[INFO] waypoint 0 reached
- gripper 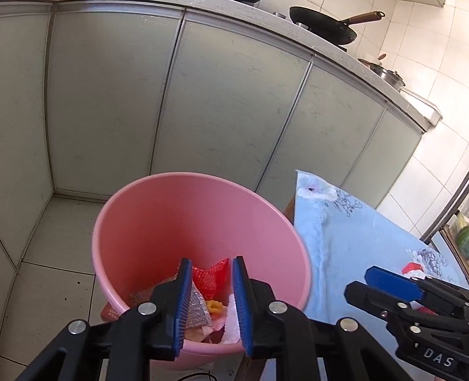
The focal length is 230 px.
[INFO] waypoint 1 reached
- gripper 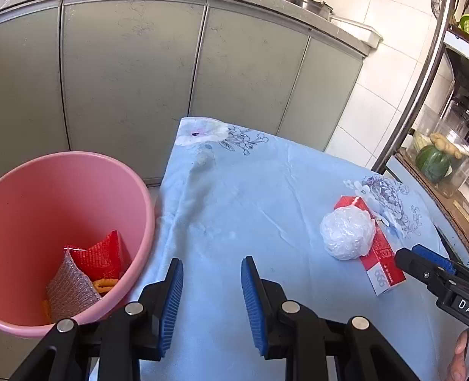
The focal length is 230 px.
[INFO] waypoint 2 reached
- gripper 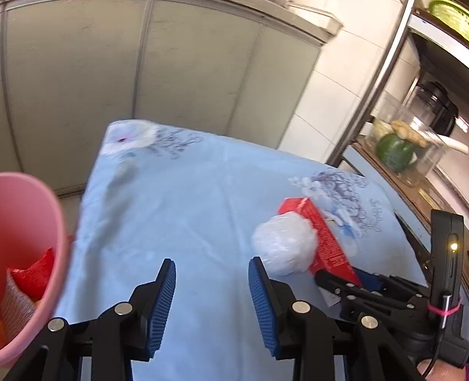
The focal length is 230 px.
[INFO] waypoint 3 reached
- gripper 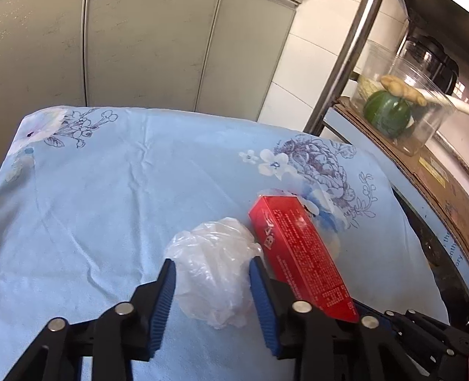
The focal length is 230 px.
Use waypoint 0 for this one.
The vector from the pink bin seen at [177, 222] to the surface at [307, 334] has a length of 282 mm.
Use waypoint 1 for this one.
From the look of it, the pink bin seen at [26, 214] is 217 mm from the camera.
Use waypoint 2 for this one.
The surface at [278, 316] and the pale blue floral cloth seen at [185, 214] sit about 184 mm from each other.
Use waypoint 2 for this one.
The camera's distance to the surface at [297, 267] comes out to 194 mm.
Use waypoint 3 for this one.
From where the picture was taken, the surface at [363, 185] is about 296 mm away.
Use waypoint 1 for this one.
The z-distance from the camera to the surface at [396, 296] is 216 mm.
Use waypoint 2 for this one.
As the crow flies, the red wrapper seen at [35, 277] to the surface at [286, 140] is 1179 mm.
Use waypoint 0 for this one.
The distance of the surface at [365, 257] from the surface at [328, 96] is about 584 mm.
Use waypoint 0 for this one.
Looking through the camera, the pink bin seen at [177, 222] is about 323 mm away.
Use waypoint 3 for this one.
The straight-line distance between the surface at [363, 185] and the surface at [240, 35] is 693 mm.
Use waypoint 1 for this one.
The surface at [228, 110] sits 788 mm from the camera.
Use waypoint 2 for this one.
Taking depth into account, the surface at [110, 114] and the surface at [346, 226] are 676 mm apart.
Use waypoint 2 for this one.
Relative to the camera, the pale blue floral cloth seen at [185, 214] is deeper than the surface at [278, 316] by 170 mm.
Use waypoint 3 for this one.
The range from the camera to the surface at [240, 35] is 700 mm.
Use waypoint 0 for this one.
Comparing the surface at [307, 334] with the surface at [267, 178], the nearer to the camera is the surface at [307, 334].
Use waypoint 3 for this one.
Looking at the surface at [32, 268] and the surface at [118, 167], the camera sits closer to the surface at [32, 268].
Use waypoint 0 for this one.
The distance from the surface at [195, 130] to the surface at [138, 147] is 191 mm.
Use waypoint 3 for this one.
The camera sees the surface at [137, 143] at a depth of 224 mm.
